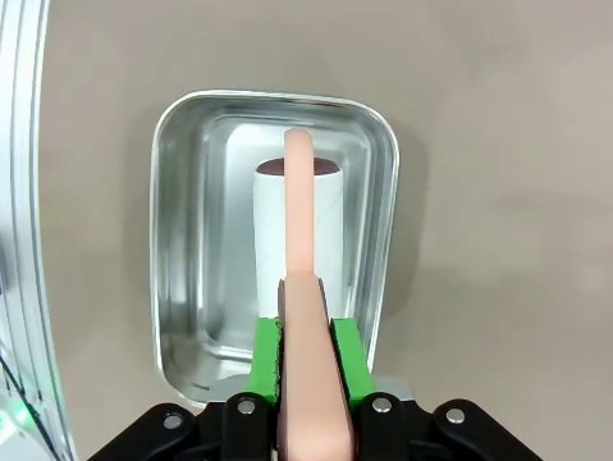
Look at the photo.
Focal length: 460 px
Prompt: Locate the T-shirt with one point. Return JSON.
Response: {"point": null}

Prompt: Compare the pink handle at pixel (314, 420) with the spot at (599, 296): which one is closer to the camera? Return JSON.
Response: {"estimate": "pink handle at pixel (314, 420)"}

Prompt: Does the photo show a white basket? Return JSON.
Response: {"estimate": false}

